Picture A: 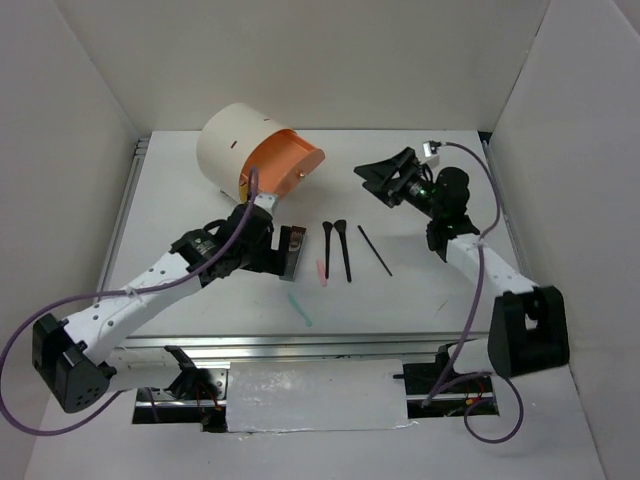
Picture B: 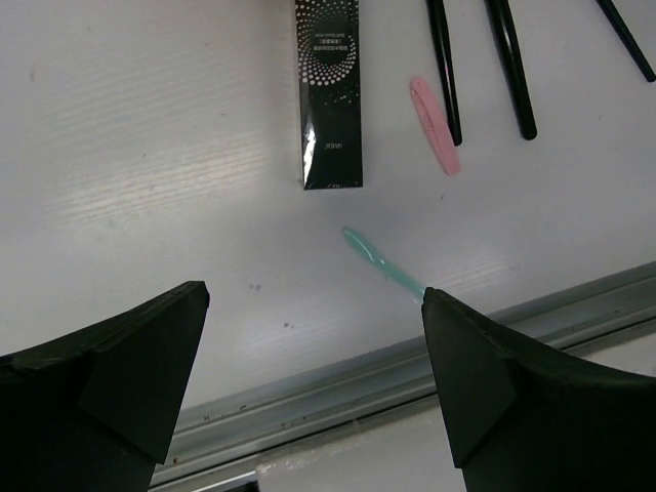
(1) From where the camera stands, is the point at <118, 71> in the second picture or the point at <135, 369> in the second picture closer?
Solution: the point at <135, 369> in the second picture
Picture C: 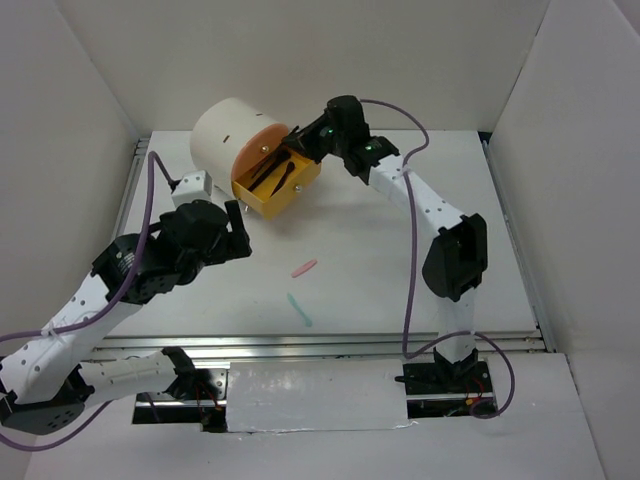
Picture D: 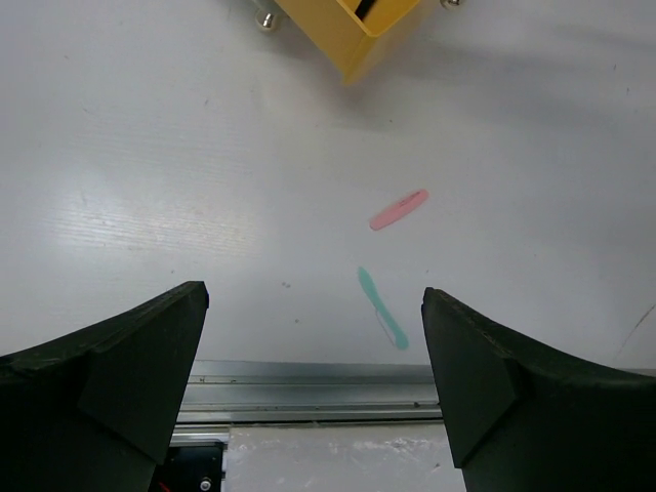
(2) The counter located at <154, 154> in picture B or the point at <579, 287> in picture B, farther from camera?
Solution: the point at <579, 287> in picture B
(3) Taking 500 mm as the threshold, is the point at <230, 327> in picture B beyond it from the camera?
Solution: no
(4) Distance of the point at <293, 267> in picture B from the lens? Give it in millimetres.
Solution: ~318 mm
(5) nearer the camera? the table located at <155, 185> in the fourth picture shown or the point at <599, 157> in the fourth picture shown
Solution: the table located at <155, 185> in the fourth picture shown
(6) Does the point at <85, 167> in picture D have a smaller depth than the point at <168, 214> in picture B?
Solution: no
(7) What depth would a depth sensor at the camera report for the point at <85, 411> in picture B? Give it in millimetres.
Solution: ~79 mm
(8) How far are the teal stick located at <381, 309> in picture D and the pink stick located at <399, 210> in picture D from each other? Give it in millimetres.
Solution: ~114 mm
